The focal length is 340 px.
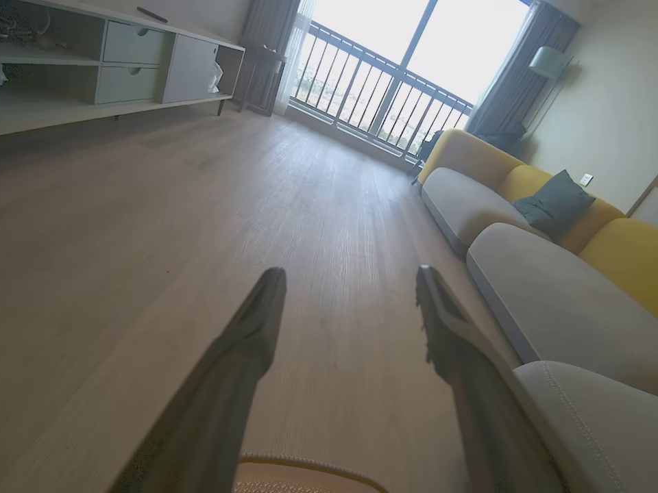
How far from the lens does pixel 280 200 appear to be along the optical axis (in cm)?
163.1

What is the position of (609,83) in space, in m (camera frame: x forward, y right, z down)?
(2.362, 2.201, -1.289)

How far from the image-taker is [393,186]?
270.5 centimetres

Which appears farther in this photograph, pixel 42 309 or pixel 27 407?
pixel 42 309

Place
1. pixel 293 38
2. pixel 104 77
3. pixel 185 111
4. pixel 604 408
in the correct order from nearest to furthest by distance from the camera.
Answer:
pixel 604 408
pixel 104 77
pixel 185 111
pixel 293 38

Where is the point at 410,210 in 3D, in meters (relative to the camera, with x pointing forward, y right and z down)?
(2.340, 0.576, -0.254)

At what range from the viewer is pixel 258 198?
1569mm

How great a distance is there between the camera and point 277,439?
673 mm

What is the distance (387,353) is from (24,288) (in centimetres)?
89.2

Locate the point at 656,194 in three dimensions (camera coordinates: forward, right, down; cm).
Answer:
(165.7, 181.6, -28.9)

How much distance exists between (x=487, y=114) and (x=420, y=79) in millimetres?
775

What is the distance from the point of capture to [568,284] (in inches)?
43.86

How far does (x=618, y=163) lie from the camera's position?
2052 millimetres

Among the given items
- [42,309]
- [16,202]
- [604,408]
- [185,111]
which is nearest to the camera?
[604,408]

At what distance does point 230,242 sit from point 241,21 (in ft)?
8.414

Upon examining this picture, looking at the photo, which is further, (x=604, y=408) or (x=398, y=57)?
(x=398, y=57)

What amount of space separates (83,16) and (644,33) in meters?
3.429

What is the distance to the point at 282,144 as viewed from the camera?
2483 mm

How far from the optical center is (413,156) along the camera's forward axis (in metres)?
3.551

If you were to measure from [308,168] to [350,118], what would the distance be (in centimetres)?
154.9

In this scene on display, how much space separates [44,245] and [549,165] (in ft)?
10.588

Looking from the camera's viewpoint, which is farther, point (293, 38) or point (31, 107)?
point (293, 38)

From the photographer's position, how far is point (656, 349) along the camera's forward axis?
0.869 meters
